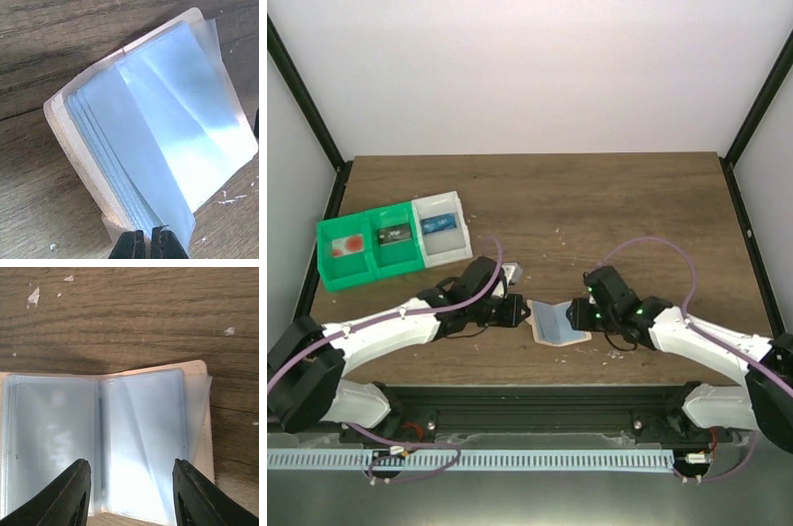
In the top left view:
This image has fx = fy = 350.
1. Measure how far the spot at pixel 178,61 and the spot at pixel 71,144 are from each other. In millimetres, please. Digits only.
88
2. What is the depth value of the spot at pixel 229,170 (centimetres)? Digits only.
22
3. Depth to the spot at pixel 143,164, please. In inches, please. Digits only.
7
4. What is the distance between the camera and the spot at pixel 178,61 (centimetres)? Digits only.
20
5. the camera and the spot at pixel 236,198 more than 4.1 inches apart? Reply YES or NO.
YES
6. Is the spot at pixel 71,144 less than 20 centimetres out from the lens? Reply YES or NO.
YES
